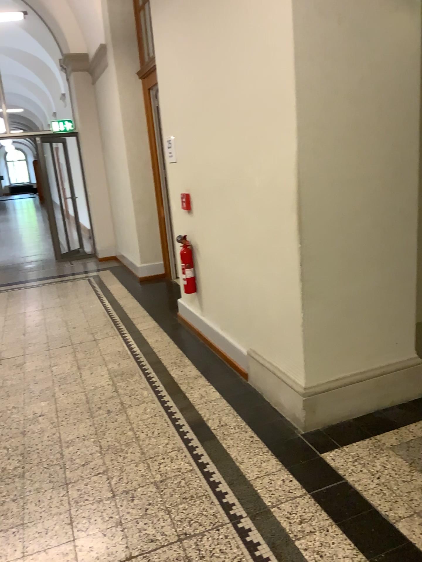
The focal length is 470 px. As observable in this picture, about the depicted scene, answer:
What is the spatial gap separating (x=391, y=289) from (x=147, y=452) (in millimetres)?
1634

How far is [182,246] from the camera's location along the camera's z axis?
4.01 m

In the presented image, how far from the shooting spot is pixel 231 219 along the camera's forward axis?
10.3 feet

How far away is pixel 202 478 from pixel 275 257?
3.98ft

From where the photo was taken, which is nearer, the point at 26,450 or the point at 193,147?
the point at 26,450

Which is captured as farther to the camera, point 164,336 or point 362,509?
point 164,336

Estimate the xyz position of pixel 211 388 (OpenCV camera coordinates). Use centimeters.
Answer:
(-1, 74, 316)

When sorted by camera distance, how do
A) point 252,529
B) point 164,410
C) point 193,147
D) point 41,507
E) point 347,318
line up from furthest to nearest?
point 193,147 > point 164,410 > point 347,318 > point 41,507 > point 252,529

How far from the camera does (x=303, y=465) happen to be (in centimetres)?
229

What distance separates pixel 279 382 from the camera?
2785 mm

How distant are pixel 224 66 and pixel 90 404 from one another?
91.1 inches

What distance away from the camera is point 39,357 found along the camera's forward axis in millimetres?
3959

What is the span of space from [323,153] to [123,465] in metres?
1.89

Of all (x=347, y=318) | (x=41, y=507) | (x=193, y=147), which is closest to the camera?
(x=41, y=507)

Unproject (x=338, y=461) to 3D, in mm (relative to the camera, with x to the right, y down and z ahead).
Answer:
(624, 897, 2301)

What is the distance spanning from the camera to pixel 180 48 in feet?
11.6

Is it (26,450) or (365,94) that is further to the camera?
(26,450)

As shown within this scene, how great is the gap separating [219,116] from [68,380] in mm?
2183

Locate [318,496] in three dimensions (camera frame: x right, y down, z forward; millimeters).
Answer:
(475, 965, 2076)

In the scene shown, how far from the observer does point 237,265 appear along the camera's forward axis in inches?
124

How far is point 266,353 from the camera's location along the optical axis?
292 centimetres

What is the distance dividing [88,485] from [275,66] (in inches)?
88.9

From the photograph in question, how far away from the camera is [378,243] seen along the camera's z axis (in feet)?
8.43
